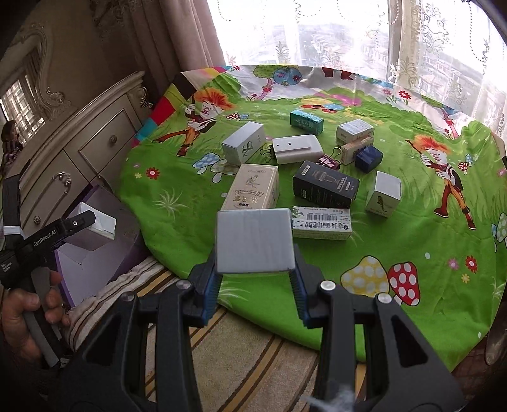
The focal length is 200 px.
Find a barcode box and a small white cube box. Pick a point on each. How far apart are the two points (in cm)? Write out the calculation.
Barcode box: at (310, 222), depth ≈ 22.1 cm
Small white cube box: at (238, 148), depth ≈ 31.5 cm
Difference in the image plane ≈ 14.4 cm
Depth difference = 31.5 - 22.1 = 9.4 cm
Total distance = √(difference in the image plane² + depth difference²) = √(14.4² + 9.4²) = 17.2 cm
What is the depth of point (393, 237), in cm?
21.0
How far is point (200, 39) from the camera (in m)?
0.45
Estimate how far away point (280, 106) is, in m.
0.48
